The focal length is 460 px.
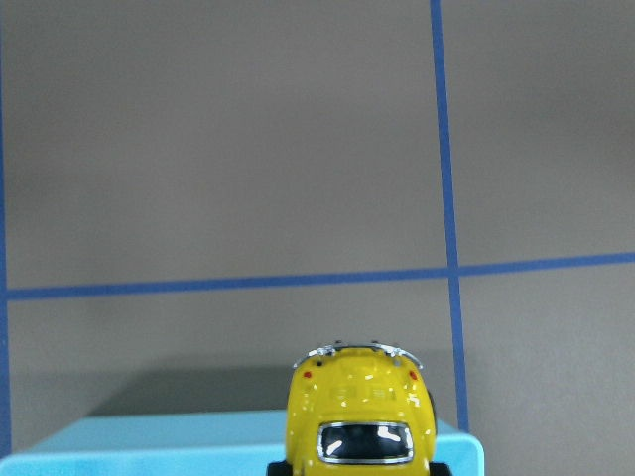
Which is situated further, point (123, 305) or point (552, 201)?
point (552, 201)

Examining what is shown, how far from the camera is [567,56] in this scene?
443 mm

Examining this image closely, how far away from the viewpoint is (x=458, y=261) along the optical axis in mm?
421

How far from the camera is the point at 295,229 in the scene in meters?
0.410

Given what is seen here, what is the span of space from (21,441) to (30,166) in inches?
9.28

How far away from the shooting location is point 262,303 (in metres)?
0.404

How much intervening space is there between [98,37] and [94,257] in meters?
0.198

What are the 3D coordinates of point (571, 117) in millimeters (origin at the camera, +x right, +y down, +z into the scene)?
(245, -114, 439)

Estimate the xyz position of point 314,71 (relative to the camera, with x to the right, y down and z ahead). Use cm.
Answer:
(-0.3, -15.2, 42.3)

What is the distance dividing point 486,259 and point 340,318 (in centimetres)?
14.6

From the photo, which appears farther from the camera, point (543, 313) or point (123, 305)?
point (543, 313)

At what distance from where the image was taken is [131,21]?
41.3 centimetres

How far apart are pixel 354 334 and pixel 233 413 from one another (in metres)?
0.125

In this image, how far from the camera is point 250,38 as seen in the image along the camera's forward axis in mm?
420

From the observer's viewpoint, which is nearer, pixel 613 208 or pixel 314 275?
pixel 314 275

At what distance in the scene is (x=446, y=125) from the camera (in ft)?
1.406

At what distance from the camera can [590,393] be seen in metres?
0.426

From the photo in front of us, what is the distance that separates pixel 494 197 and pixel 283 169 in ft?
0.651

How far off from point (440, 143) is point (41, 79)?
14.31 inches

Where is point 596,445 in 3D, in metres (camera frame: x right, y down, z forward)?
(0.260, 0.195, 0.424)

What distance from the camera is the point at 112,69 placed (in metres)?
0.409
